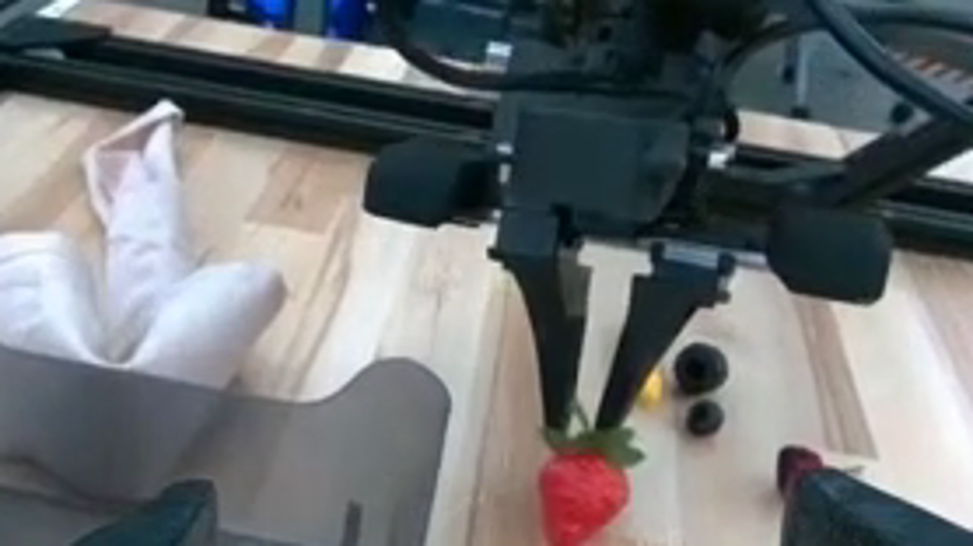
> A curtain is raised over the photo from its bottom edge. Which of the dark berry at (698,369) or the strawberry at (579,477) gets covered first?
The strawberry
> Ranking the objects by how close they appear to the image's bottom edge, closest first, does the dark berry rank above the strawberry at (579,477)?
No
> Would the dark berry have to move leftward in the picture to reach its centre?
Yes
